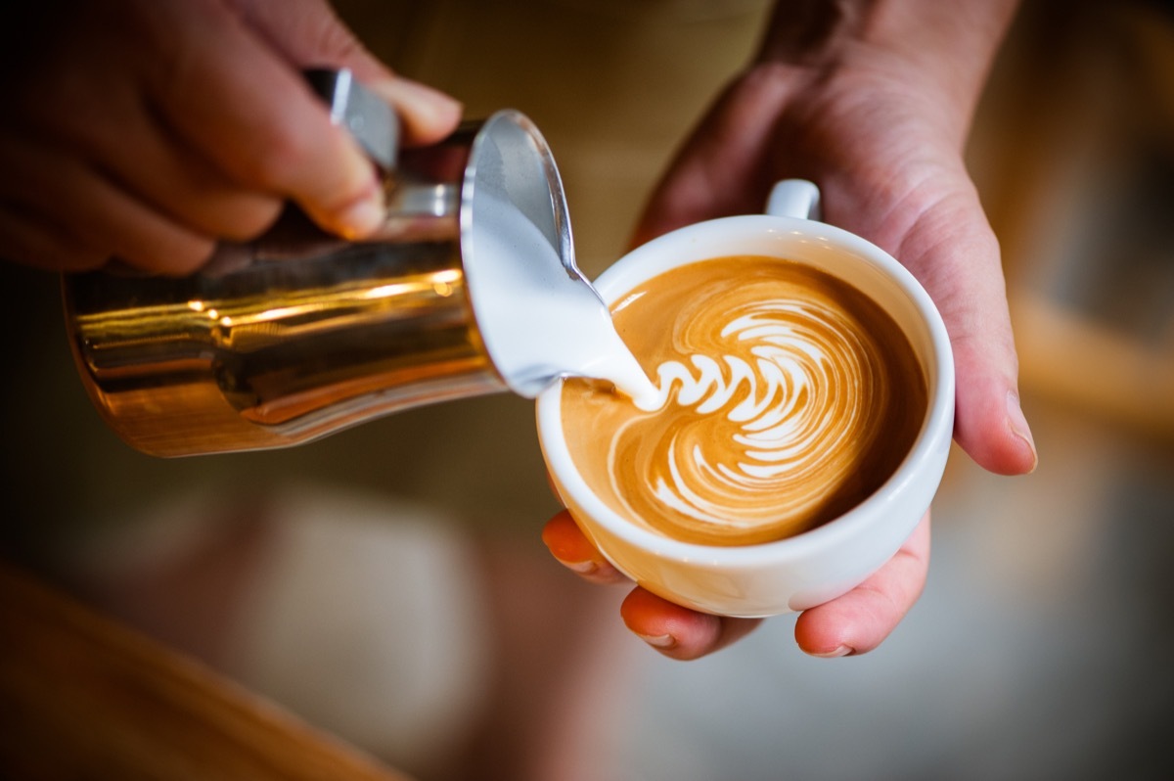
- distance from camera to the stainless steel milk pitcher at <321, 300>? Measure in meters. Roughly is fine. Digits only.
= 0.30
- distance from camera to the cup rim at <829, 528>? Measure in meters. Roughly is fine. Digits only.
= 0.32
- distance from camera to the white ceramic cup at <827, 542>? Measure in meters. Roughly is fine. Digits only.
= 0.32
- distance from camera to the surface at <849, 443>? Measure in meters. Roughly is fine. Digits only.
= 0.35
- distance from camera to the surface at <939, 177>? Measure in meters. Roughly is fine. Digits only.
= 0.40
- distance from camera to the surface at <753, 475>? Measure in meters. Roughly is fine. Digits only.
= 0.35
